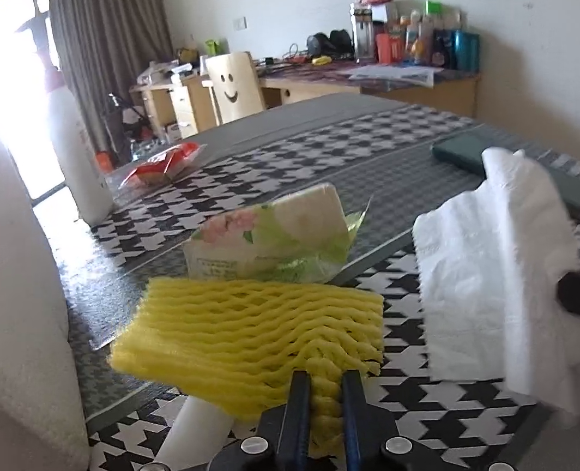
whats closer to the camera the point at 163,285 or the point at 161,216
the point at 163,285
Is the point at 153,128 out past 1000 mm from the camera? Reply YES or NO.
YES
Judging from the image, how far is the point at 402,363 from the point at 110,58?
3822 mm
